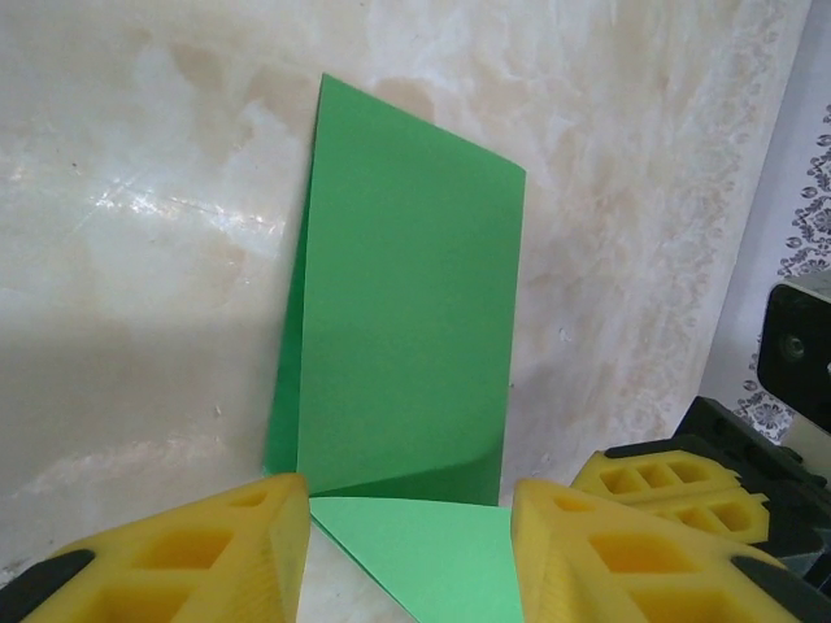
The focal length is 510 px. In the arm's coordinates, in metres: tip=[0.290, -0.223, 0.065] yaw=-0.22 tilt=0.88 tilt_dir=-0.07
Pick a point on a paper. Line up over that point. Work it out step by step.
Paper: pixel (403, 338)
Spot straight below the gripper: (248, 409)
Error right in the picture ≈ 0.049 m
Error up in the picture ≈ 0.007 m
Picture right, in the arm's axes = (cos(yaw), sin(yaw)) = (cos(-0.22), sin(-0.22)) = (0.976, -0.218)
Picture up, in the arm's axes = (-sin(yaw), cos(yaw)) = (0.218, 0.976)
Move = error right × picture right + error up × picture up = 0.049 × (0.976, -0.218) + 0.007 × (0.218, 0.976) = (0.049, -0.004) m
Target = tip + move = (0.290, -0.223) + (0.049, -0.004) = (0.339, -0.227) m
Distance to move = √(0.049² + (-0.004)²) = 0.049 m
Lined up already (within 0.02 m)? 0.049 ≥ 0.02, so no
